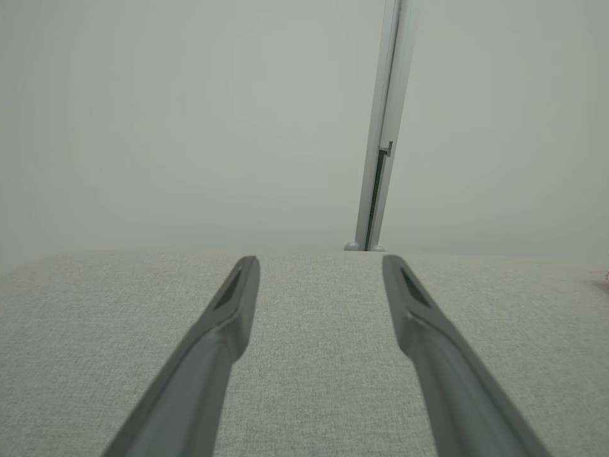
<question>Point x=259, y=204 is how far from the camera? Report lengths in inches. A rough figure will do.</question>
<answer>The depth is 32 in.</answer>
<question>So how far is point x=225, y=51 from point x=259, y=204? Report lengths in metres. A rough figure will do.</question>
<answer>Close to 0.34 m.</answer>
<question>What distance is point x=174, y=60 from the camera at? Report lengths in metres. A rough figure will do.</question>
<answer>Depth: 0.68 m.</answer>
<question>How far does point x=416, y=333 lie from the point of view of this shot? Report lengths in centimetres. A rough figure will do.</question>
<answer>8 cm, roughly.</answer>
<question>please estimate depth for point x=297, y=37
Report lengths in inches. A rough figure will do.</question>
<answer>26 in or so.</answer>
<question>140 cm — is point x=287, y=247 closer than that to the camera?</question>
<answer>Yes</answer>
